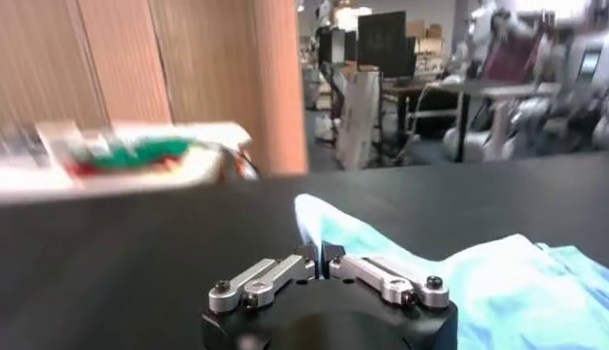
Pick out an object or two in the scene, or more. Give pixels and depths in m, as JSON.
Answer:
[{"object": "T-shirt", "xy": [501, 285], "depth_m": 0.262}]

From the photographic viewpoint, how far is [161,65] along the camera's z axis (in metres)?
1.57

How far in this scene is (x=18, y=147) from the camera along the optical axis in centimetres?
90.5

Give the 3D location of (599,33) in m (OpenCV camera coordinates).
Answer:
(1.500, -0.718, 1.605)

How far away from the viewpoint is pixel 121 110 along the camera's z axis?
5.842ft

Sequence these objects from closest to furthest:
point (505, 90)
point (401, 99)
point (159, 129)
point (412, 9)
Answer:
point (159, 129) → point (505, 90) → point (401, 99) → point (412, 9)

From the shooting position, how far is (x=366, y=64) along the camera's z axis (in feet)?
7.20

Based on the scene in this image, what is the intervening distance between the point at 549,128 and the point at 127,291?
12.089 feet

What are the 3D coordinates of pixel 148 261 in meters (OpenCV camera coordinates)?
(-0.188, 0.103, 0.383)

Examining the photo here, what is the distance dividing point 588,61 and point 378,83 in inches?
44.54

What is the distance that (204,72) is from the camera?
5.508 feet

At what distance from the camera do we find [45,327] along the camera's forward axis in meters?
0.30

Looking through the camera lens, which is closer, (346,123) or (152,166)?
(152,166)

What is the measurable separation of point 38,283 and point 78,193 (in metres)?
0.28

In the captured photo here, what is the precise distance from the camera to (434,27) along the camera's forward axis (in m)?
5.79

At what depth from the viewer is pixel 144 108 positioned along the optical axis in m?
1.70

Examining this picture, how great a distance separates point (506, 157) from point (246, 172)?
2.55 m

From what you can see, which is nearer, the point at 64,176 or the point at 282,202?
the point at 282,202
